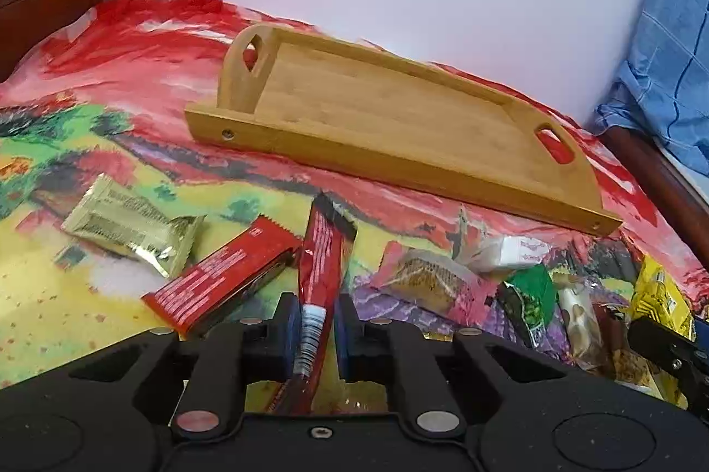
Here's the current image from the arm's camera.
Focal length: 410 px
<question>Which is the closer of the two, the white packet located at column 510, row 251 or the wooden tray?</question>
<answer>the white packet</answer>
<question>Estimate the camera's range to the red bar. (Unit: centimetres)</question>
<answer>roughly 18.0 centimeters</answer>
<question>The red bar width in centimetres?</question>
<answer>roughly 2.7 centimeters</answer>
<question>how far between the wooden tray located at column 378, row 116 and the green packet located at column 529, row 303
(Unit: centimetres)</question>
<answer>roughly 21.2 centimeters</answer>
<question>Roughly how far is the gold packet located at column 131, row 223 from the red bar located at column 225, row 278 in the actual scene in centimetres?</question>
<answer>roughly 6.3 centimeters</answer>
